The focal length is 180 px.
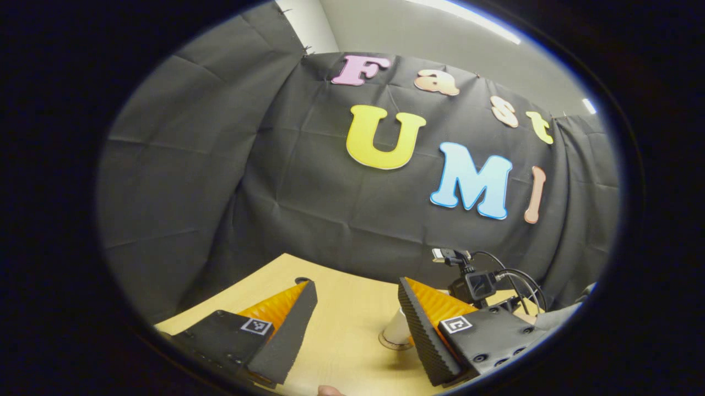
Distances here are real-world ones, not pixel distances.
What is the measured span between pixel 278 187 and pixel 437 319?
2.767ft

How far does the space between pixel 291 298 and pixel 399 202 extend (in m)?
0.665

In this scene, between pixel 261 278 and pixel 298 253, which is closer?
pixel 261 278

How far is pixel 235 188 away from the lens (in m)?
0.812

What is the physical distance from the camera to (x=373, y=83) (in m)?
0.778

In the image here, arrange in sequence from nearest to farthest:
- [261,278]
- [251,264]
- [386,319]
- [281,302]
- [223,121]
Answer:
[281,302] → [386,319] → [261,278] → [223,121] → [251,264]

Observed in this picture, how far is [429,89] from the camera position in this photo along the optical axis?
73.7cm

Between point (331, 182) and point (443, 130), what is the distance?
24.10 inches

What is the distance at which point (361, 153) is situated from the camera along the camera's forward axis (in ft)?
2.481

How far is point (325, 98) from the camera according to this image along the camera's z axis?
803mm

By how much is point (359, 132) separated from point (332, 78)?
1.705 feet

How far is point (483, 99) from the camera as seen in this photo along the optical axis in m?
0.685

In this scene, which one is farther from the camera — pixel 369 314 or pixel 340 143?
pixel 340 143

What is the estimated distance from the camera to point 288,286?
0.460m

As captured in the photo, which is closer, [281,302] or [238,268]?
[281,302]

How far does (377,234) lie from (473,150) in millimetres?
659

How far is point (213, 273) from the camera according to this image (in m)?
0.715

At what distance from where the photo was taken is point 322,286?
519 mm

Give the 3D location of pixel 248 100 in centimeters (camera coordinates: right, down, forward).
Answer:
(-59.3, -64.7, 70.1)

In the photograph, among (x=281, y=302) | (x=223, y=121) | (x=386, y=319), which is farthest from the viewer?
(x=223, y=121)

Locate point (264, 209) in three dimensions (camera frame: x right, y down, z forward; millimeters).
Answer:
(-441, 42, 794)

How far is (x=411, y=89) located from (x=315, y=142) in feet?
2.057

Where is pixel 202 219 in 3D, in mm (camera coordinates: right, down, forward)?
(-749, 98, 632)
